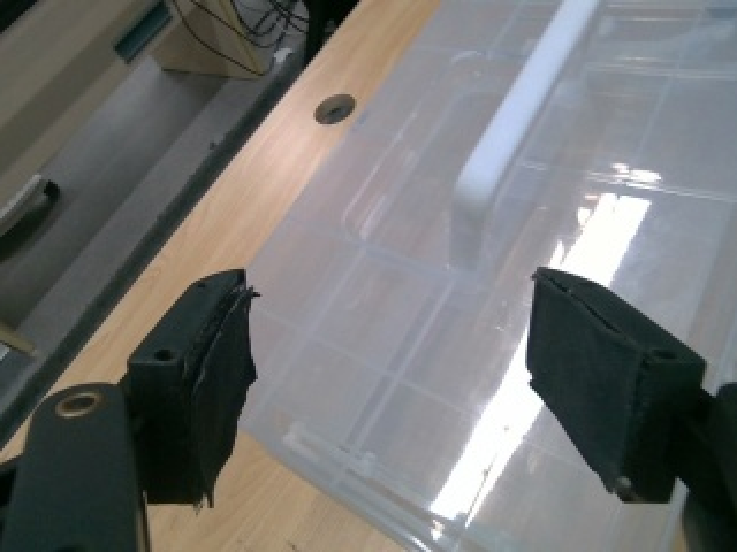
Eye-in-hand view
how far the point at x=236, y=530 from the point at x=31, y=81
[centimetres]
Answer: 128.6 cm.
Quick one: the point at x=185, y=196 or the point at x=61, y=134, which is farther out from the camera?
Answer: The point at x=185, y=196.
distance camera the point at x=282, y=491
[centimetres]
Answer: 35.1 cm.
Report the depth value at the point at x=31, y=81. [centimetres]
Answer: 117.1 cm.
